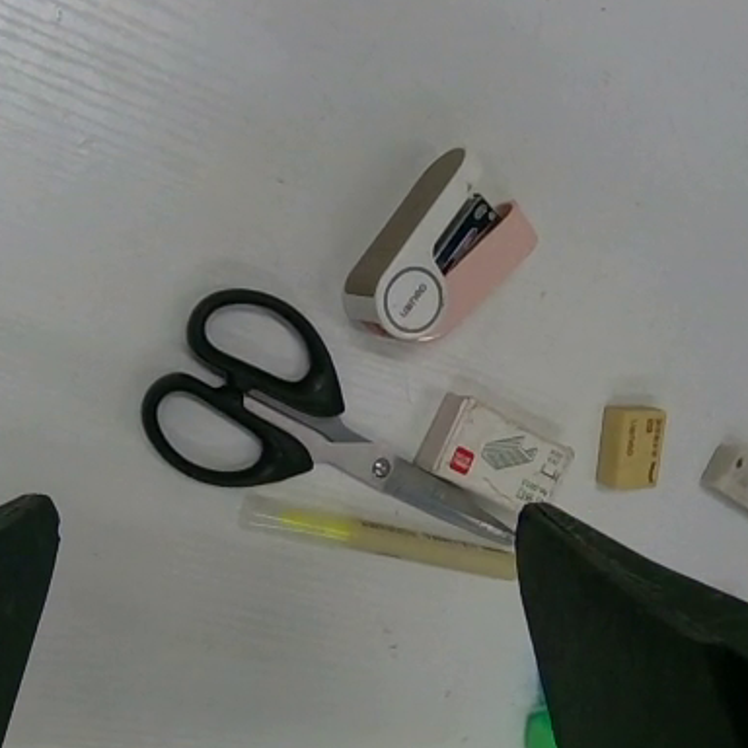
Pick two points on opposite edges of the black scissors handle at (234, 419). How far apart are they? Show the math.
Real span ≈ 6.4 cm
Endpoints: (201, 479), (297, 310)
Span in the image = sqrt((297 - 201)^2 + (479 - 310)^2) = 194 px
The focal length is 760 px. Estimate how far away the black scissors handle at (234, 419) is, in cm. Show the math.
Depth = focal length * real span / span in the image = 760 * 6.4 / 194 = 25.1 cm
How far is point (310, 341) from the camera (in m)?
0.253
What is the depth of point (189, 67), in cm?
22.9
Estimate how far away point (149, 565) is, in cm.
25.6
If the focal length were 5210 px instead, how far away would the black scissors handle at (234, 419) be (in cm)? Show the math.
Depth = focal length * real span / span in the image = 5210 * 6.4 / 194 = 171.9 cm
